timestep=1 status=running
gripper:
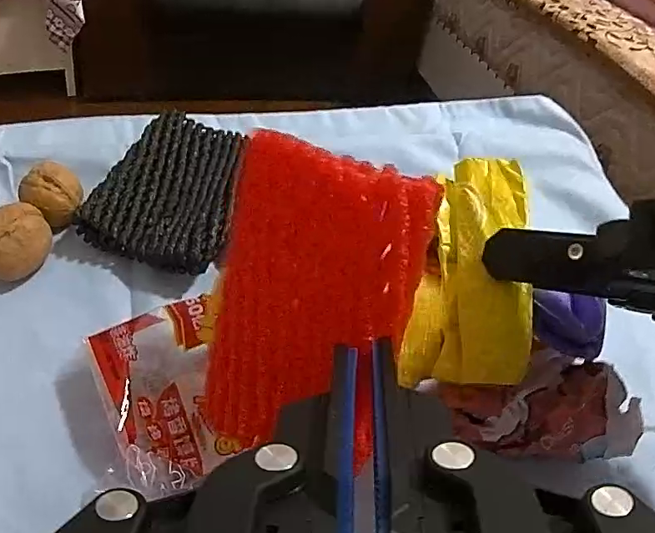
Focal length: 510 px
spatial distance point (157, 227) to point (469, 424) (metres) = 0.160
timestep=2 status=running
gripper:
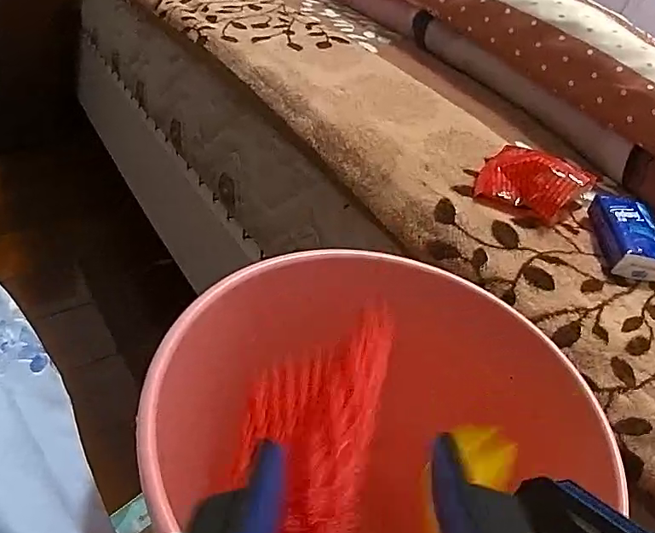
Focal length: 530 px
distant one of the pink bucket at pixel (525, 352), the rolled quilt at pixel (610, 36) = rolled quilt
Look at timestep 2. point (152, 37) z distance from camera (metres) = 0.720
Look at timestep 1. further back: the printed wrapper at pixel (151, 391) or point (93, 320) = point (93, 320)
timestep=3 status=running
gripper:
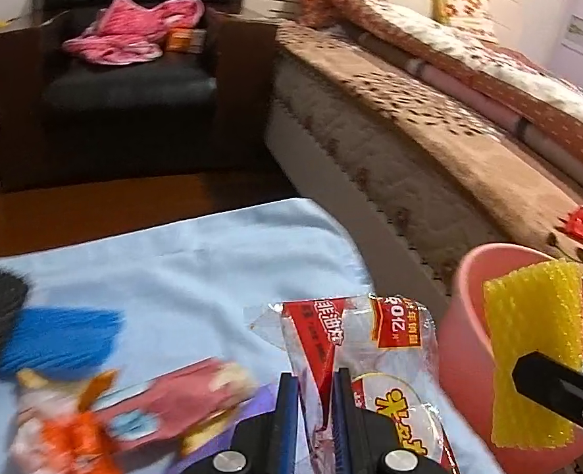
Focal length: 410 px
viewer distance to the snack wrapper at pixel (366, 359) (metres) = 0.127
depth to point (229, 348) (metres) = 0.261
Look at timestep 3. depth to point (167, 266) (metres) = 0.296
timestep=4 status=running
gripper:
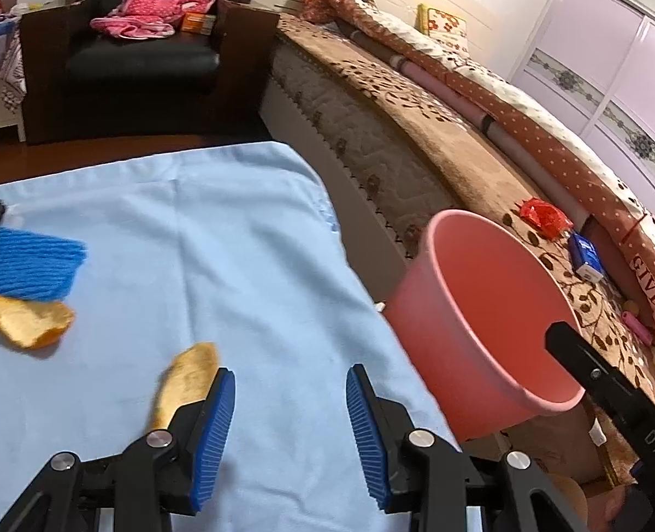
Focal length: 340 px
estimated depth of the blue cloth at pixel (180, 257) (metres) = 0.211
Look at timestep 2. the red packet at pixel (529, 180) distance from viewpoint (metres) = 0.392
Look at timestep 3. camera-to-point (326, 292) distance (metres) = 0.310
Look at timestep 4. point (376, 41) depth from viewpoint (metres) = 0.995
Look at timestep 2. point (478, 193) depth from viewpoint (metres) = 0.402
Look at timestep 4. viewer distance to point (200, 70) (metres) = 0.947
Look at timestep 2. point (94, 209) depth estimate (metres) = 1.036
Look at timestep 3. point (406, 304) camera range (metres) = 0.144
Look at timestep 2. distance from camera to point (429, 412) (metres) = 0.314
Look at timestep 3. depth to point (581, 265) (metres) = 0.423
